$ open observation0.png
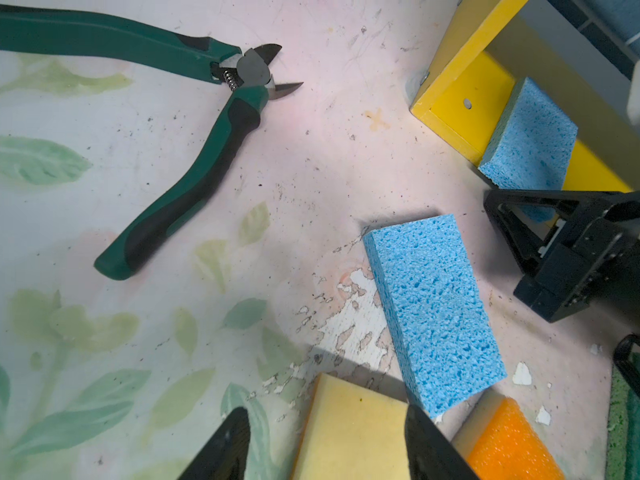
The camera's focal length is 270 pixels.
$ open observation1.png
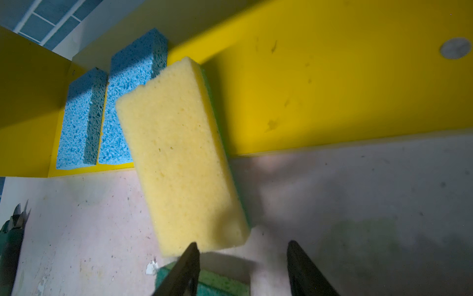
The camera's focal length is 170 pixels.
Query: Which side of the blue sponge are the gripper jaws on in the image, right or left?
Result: Right
